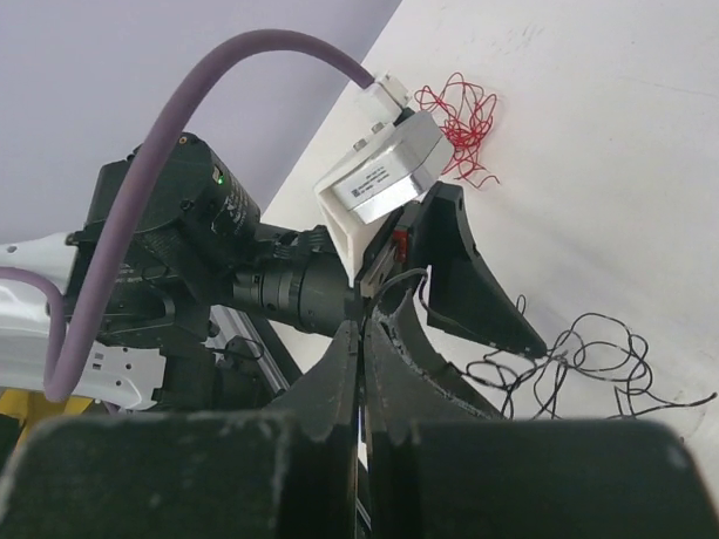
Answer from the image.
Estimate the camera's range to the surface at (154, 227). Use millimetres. around 202 mm
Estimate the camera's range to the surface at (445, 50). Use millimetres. around 590 mm
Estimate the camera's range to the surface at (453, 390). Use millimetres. around 211 mm
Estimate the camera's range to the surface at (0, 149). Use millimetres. around 593 mm
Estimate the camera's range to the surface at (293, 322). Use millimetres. around 258 mm
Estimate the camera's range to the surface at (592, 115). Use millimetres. around 420 mm
